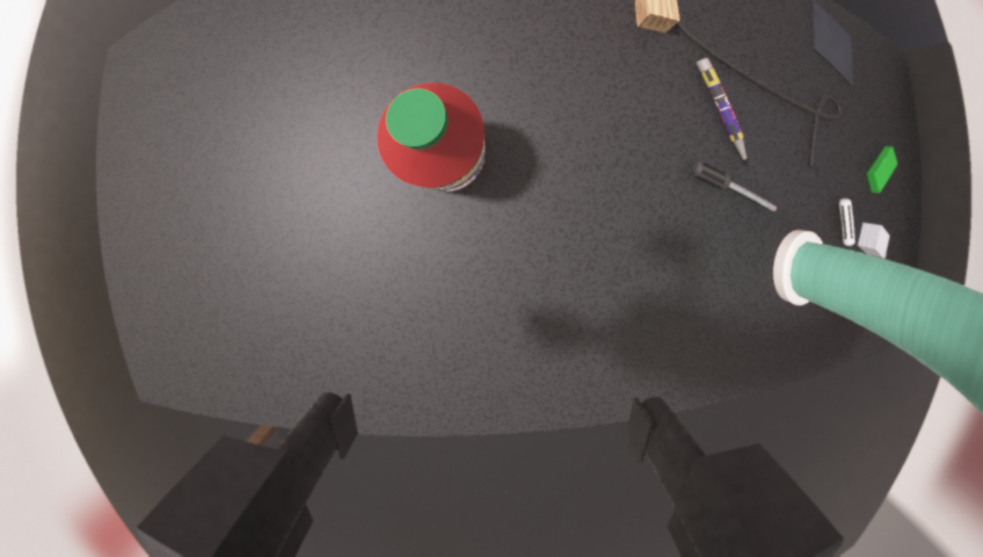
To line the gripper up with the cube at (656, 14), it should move 0.15 m to the right and 0.26 m up.
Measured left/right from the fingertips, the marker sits 0.23 m to the right.
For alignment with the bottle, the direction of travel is left.
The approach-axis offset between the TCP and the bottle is 0.07 m.
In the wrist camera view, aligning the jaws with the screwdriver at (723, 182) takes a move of 0.23 m to the right and 0.10 m up.
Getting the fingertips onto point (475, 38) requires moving 0.02 m to the left, 0.23 m up and 0.22 m forward.
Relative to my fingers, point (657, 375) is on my right.
